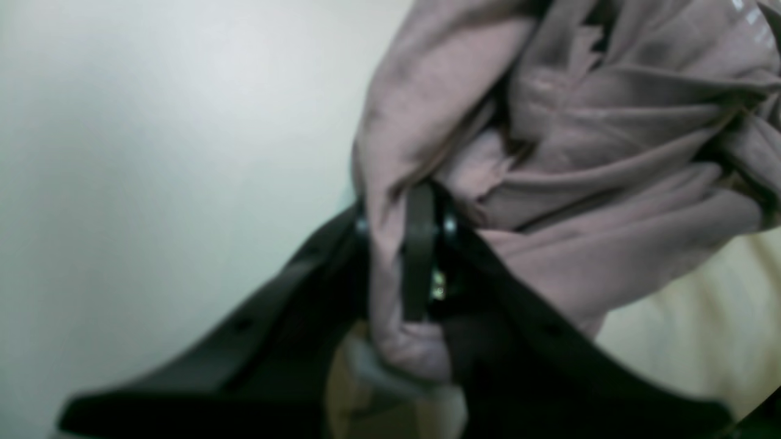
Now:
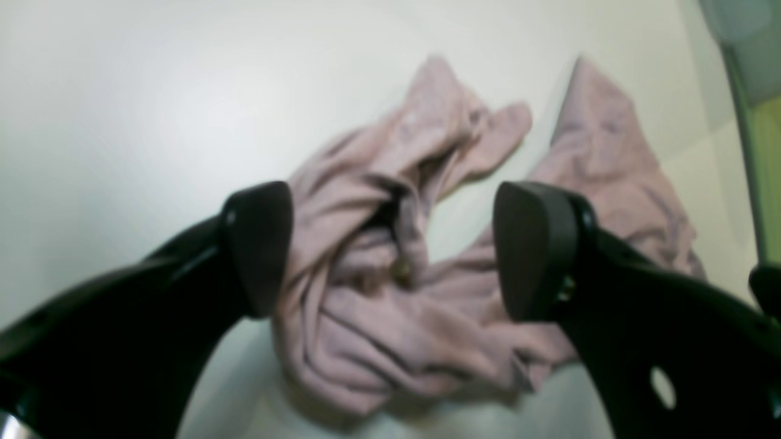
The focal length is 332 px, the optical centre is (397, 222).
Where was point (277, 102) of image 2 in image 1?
out of view
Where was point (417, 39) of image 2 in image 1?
out of view
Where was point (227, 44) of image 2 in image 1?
out of view
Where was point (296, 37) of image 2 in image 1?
out of view
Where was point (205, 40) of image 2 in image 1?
out of view
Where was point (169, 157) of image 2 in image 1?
out of view
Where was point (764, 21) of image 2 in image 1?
out of view
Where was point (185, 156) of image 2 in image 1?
out of view
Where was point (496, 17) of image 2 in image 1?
out of view
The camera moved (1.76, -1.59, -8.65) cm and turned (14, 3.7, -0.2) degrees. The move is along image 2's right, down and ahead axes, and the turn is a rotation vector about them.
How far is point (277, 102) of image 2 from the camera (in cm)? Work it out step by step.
Match in image 1: out of view, so can't triangulate
Depth by eye ~ 21.5 cm
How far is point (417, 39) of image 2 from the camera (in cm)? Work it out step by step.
Match in image 1: out of view, so can't triangulate
Depth by eye ~ 26.5 cm
